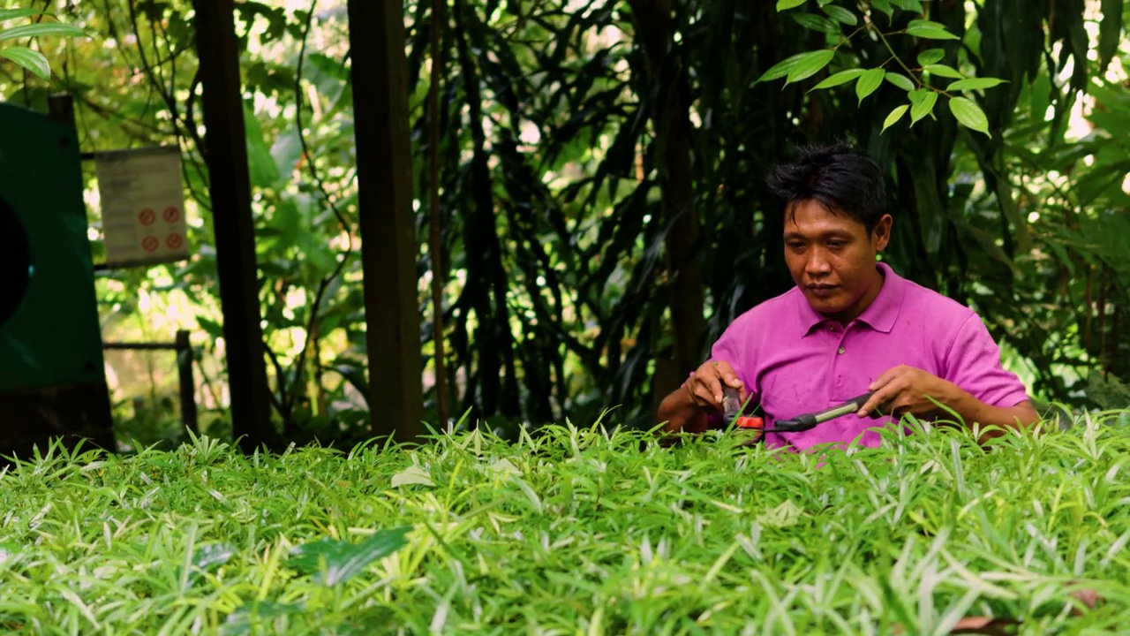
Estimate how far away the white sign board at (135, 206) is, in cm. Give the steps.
Endpoints: (136, 148), (149, 264)
True size ~ 32.1 cm
Size in pixels = sqrt((149 - 136)**2 + (264 - 148)**2) = 117 px
Focal length ~ 1070 px
Depth = focal length * true size / size in pixels = 1070 * 32.1 / 117 = 293.6 cm
